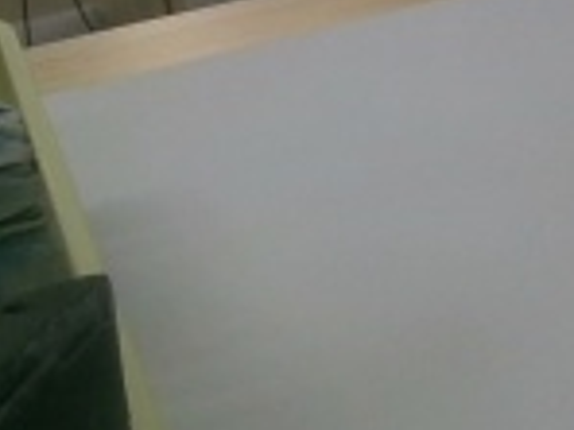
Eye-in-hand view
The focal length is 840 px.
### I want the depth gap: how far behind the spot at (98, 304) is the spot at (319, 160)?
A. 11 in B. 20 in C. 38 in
A.

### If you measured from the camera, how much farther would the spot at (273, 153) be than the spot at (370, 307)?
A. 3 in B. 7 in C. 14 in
A.

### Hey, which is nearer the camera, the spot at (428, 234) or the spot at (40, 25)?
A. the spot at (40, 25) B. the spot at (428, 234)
B.

